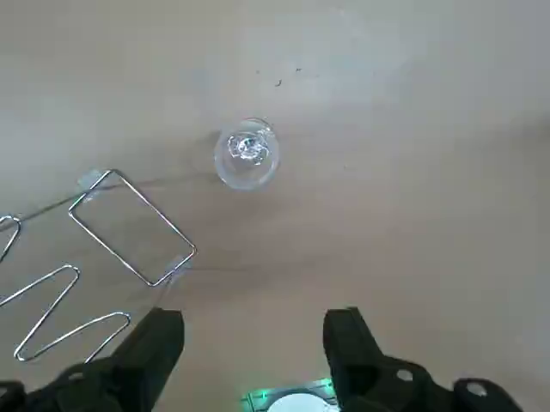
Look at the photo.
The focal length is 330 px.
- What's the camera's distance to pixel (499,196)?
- Close to 58.0cm.
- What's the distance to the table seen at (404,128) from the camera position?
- 53.8cm from the camera.
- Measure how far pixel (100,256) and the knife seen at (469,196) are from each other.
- I can't spot any knife.
